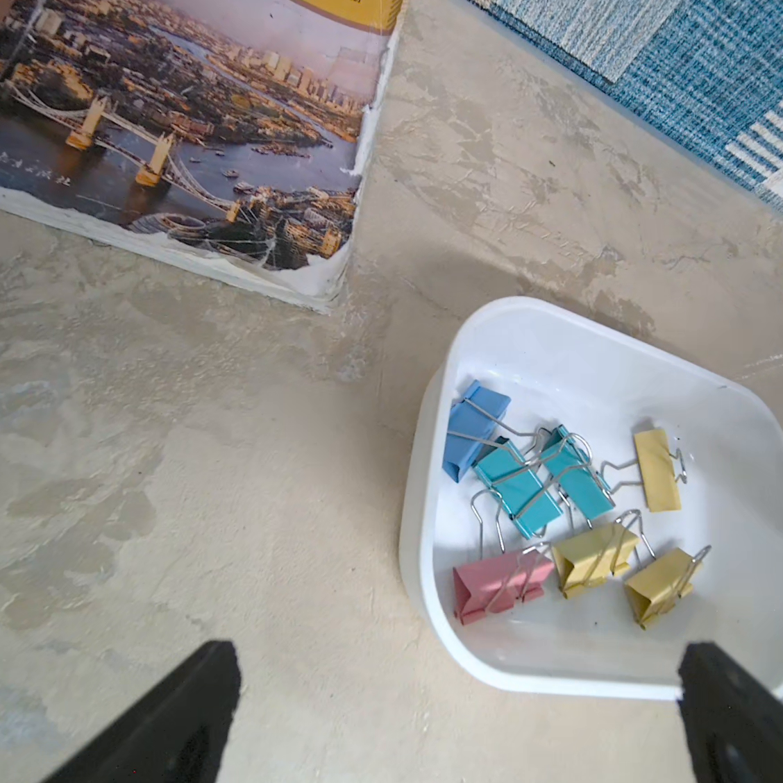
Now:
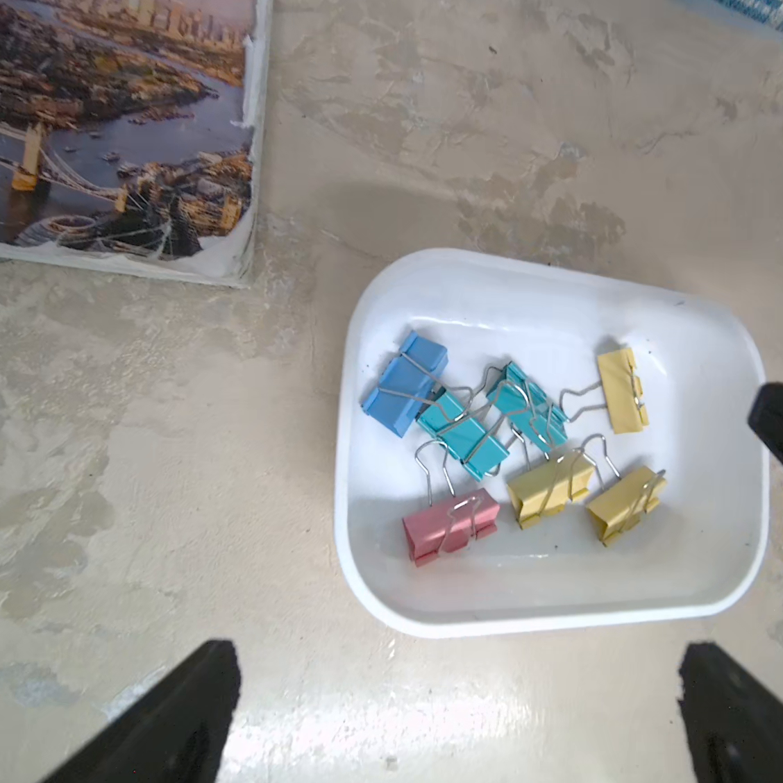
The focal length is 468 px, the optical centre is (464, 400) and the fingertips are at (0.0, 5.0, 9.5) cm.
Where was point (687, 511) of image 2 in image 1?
[720, 601]
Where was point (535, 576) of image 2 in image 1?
[579, 648]
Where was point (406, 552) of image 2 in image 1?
[453, 606]
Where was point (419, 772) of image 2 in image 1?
out of view
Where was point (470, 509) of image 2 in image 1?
[533, 560]
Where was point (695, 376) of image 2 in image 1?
[725, 466]
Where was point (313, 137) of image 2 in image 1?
[401, 199]
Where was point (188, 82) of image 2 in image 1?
[308, 130]
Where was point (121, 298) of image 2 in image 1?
[207, 301]
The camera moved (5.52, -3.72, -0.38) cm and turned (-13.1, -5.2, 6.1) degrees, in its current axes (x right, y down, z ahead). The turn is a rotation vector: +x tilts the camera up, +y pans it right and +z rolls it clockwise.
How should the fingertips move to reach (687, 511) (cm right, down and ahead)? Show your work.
Match in image 1: (720, 601)
Lens distortion: small
Without the rotation = (720, 601) rotated by (13.1, 5.2, -6.1) degrees = (774, 462)
Disparity in x = 774 - 687 = 87 px
Pixels from centre = 774 - 464 = 310 px
Depth = (focal length * move right - pixels from centre * move ahead) / disparity = (468 * 5.52 - 310 * (-0.38)) / 87 = (2583.36 - (-117.8)) / 87 = 2701.16 / 87 = 31.0 cm
Right of the camera: about 14.8 cm
Down from the camera: about 6.9 cm
From the fingertips = (right, down, depth) - fingertips = (14.8, 6.9, 31.0) - (0.0, 5.0, 9.5) = (14.8, 1.9, 21.5) cm
Would closing now pinch that exact spot? no
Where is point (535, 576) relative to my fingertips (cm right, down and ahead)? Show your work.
Match in image 1: (579, 648)
Lens distortion: small
Without the rotation = (579, 648) rotated by (13.1, 5.2, -6.1) degrees = (632, 514)
Disparity in x = 632 - 535 = 97 px
Pixels from centre = 632 - 464 = 168 px
Depth = (focal length * move right - pixels from centre * move ahead) / disparity = (468 * 5.52 - 168 * (-0.38)) / 97 = (2583.36 - (-63.84)) / 97 = 2647.2 / 97 = 27.3 cm
Right of the camera: about 4.1 cm
Down from the camera: about 9.6 cm
From the fingertips = (right, down, depth) - fingertips = (4.1, 9.6, 27.3) - (0.0, 5.0, 9.5) = (4.1, 4.6, 17.8) cm
Would closing now pinch that exact spot? no
